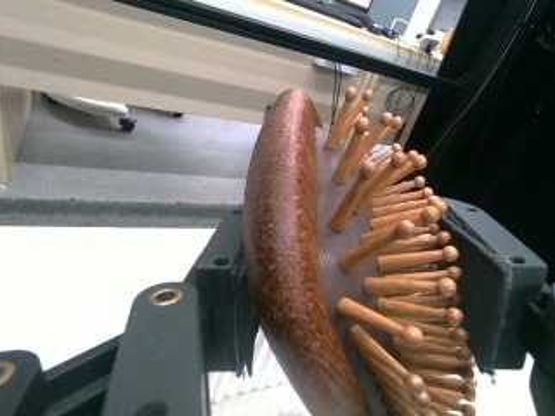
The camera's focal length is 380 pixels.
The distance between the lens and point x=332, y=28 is 124 centimetres.
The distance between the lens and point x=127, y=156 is 156 centimetres.
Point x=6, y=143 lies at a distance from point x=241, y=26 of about 83 centimetres.
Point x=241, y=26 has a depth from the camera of 88 centimetres.
